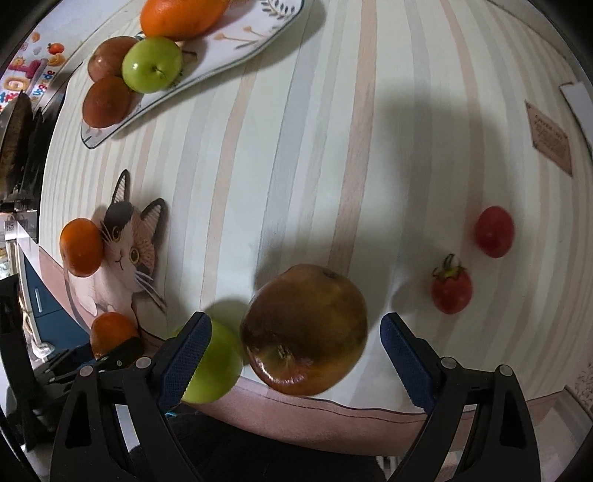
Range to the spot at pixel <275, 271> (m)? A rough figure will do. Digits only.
0.15
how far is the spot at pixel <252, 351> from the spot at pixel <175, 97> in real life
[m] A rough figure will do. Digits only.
0.21
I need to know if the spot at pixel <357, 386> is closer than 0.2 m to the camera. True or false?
true
